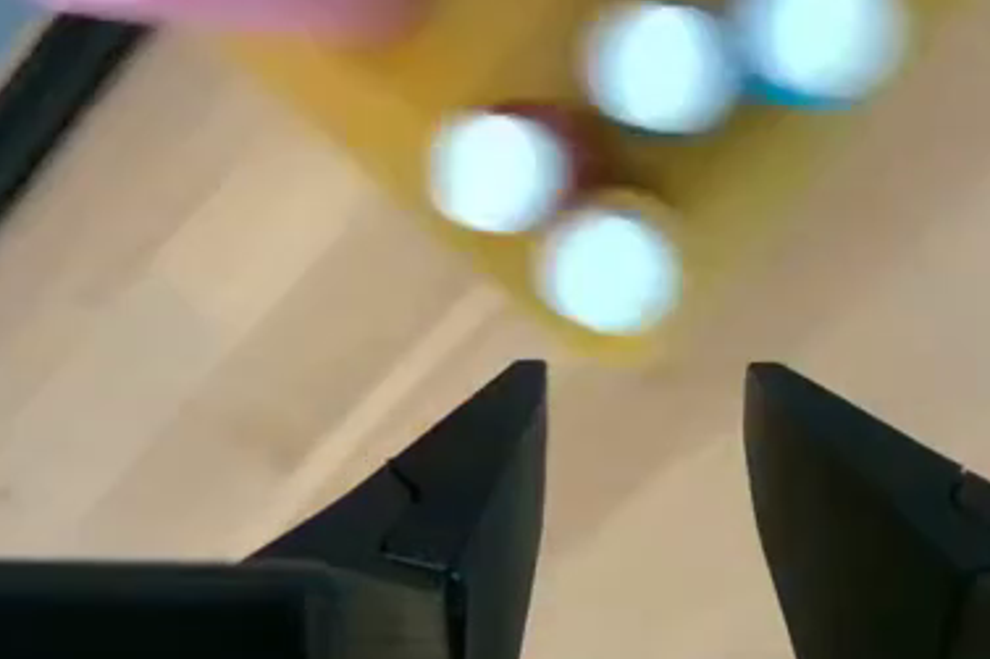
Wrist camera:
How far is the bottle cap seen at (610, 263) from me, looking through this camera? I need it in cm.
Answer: Depth: 18.7 cm.
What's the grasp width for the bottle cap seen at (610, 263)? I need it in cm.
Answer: Maybe 3.2 cm.
